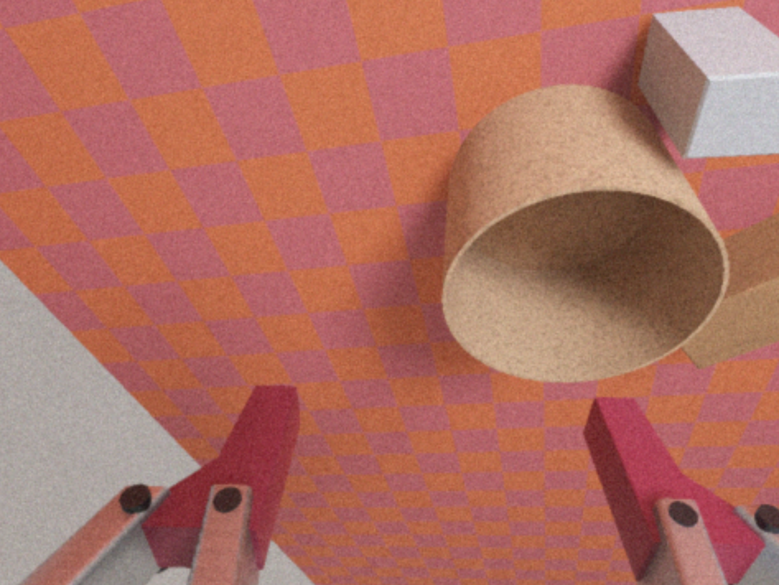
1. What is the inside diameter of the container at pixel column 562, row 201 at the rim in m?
0.09
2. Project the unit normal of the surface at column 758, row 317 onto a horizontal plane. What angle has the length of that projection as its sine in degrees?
0
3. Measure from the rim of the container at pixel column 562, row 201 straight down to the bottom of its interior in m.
0.06
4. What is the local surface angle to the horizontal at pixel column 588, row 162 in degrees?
90
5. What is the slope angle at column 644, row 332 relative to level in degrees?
90
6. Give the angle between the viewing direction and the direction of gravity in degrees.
45
